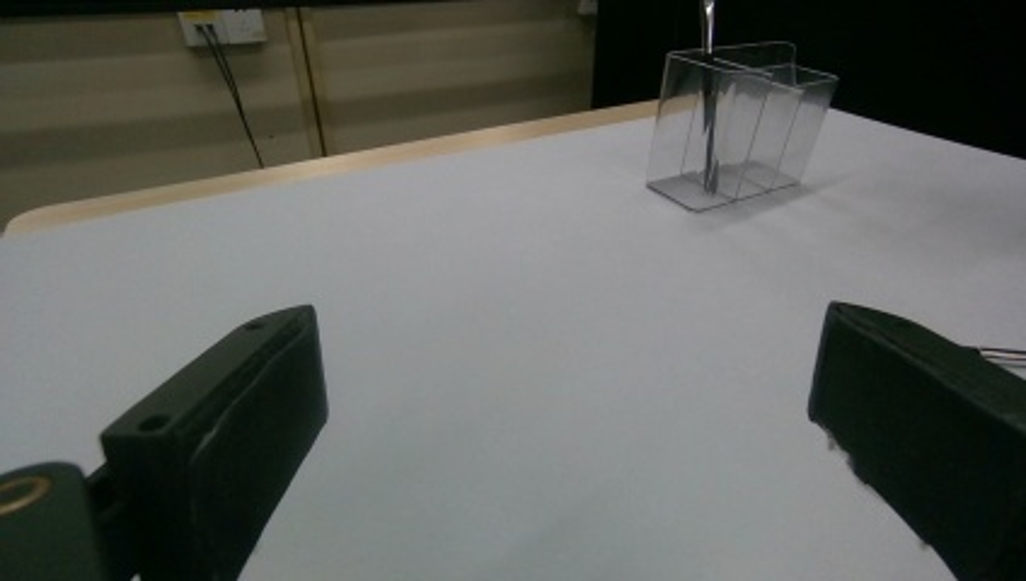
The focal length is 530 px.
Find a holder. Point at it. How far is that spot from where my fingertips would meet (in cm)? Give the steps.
Where the fingertips would meet: pixel (558, 326), depth ~ 11.4 cm
Holder: pixel (741, 102), depth ~ 34.7 cm
Ahead = object depth - fingertip depth = 34.7 - 11.4 = 23.3 cm
Right of the fingertips ~ 14.2 cm
Down from the fingertips ~ -13.2 cm
Total distance = sqrt(ahead**2 + right**2 + down**2) = sqrt(23.3**2 + 14.2**2 + (-13.2)**2) = 30.3 cm
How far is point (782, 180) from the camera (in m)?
0.418
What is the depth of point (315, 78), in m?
1.384
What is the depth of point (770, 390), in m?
0.240
